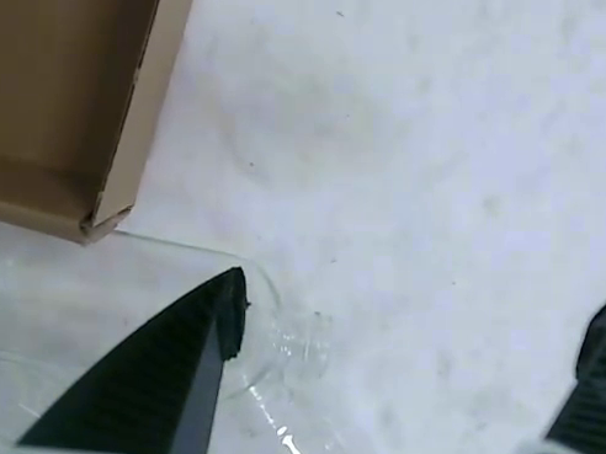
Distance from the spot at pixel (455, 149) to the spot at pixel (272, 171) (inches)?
Approximately 2 in.
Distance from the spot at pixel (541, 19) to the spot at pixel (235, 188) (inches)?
Approximately 4 in.
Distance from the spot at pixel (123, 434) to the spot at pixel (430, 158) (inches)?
Approximately 5 in.
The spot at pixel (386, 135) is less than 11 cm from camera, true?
No
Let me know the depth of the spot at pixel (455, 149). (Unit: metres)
Its depth is about 0.18 m.
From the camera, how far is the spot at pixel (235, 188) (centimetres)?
Maybe 18 cm.
